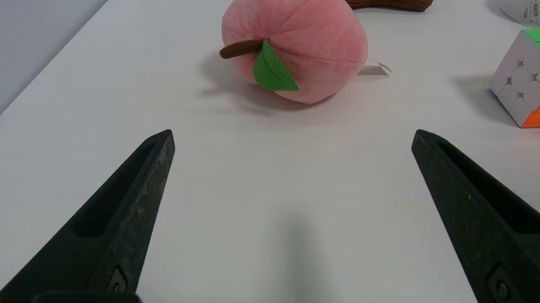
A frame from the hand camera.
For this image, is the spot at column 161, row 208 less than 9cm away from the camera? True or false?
false

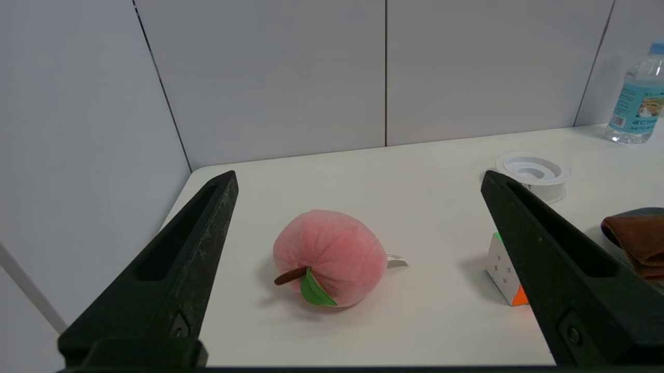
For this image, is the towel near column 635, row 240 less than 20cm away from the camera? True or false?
false

